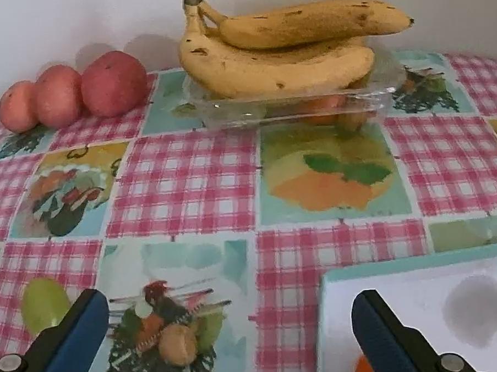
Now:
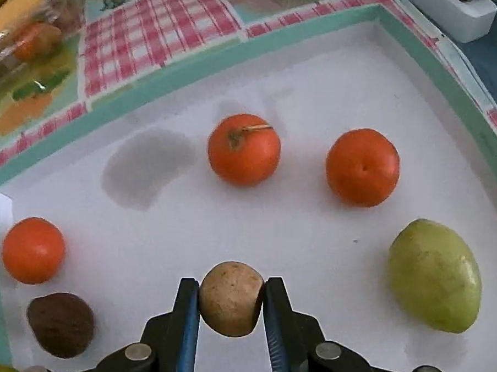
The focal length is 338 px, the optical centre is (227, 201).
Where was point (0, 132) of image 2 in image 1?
[300, 201]
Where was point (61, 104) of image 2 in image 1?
[390, 208]
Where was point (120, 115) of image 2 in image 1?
[477, 258]
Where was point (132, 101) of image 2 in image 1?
[492, 251]
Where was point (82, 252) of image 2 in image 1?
out of view
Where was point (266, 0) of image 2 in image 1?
out of view
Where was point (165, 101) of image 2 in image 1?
out of view
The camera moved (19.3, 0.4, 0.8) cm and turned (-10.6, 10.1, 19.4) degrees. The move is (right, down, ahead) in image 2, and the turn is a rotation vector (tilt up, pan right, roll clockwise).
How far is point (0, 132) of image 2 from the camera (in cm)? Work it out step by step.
In image 1: (300, 201)
Lens distortion: too large to triangulate
Depth ≈ 23.8 cm
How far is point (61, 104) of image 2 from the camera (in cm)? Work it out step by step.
In image 1: (390, 208)
Lens distortion: too large to triangulate
Depth ≈ 22.9 cm
